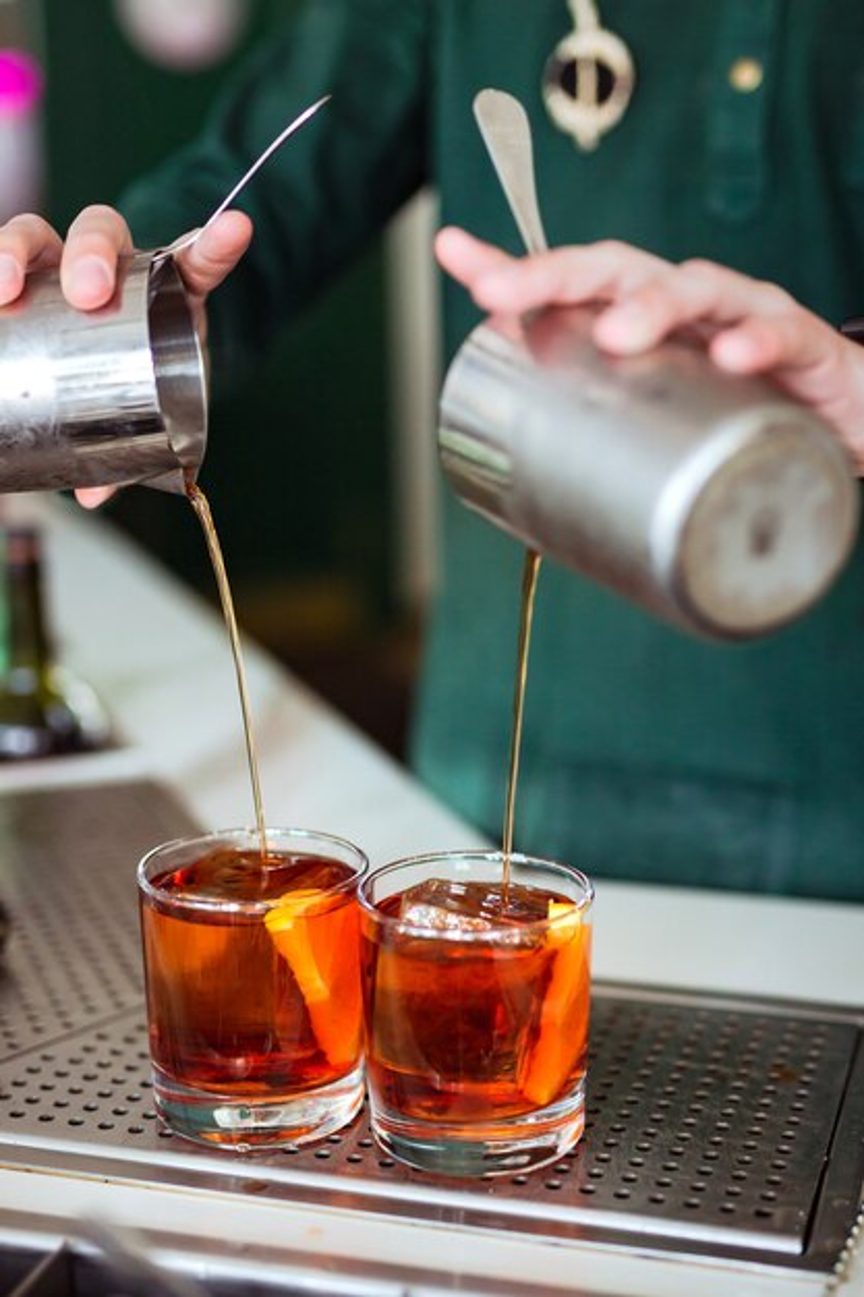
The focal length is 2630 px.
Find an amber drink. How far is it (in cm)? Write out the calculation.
Position in the image: (475, 1010)
Endpoints: (475, 856), (479, 1171)
Span in the image = √((479 - 475)² + (1171 - 856)²) = 315 px
True span ≈ 10.5 cm
Depth = focal length × true span / span in the image = 2630 × 10.5 / 315 = 87.7 cm
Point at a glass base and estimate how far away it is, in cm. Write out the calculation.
Position in the image: (483, 1140)
Endpoints: (382, 1146), (581, 1134)
Span in the image = √((581 - 382)² + (1146 - 1134)²) = 199 px
True span ≈ 6.7 cm
Depth = focal length × true span / span in the image = 2630 × 6.7 / 199 = 88.5 cm
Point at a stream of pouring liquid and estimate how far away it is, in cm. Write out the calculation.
Position in the image: (237, 653)
Endpoints: (199, 487), (266, 852)
Span in the image = √((266 - 199)² + (852 - 487)²) = 371 px
True span ≈ 13.6 cm
Depth = focal length × true span / span in the image = 2630 × 13.6 / 371 = 96.4 cm
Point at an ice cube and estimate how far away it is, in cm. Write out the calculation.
Position in the image: (471, 906)
Endpoints: (400, 906), (545, 906)
Span in the image = 545 - 400 = 145 px
True span ≈ 4.9 cm
Depth = focal length × true span / span in the image = 2630 × 4.9 / 145 = 88.9 cm
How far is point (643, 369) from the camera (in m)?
0.787
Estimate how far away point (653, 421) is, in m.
0.773
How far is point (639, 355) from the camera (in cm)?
79.1
